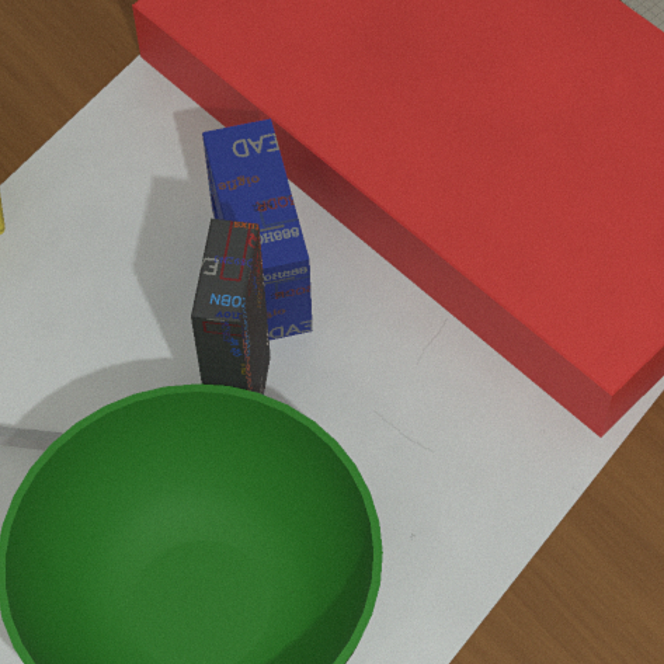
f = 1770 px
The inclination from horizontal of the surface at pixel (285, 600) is 8°.
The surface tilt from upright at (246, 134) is 90°.
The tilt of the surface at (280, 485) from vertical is 39°.
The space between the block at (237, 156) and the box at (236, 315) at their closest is 4 mm.
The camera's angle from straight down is 30°.
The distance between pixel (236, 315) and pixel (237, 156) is 101 mm.
